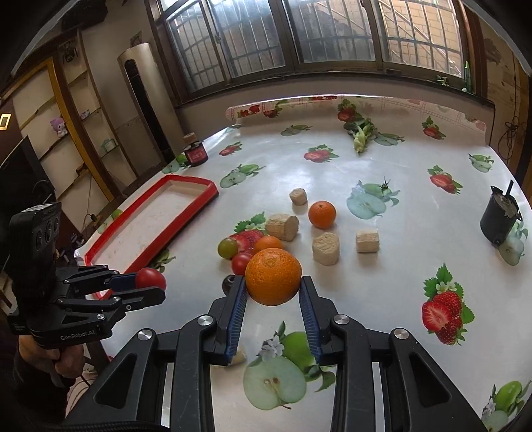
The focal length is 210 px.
To lose sight of the small red tomato at (x=146, y=278) as quickly as possible by panning, which way should the camera go, right or left?
=> right
If a robot told to pick up whichever of the small red tomato at (x=146, y=278) or the small orange fruit at (x=322, y=212) is on the right grabbed the wrong one, which did it grab?
=> the small red tomato
If the camera's near clipping plane were pushed steadily outward, which of the small red tomato at (x=146, y=278) or the small orange fruit at (x=322, y=212) would get clipped first?
=> the small red tomato
If this scene were split into depth-ordered layers for compositing, would the layer for the small orange fruit at (x=322, y=212) sit above the layer for the small red tomato at (x=146, y=278)?
=> no
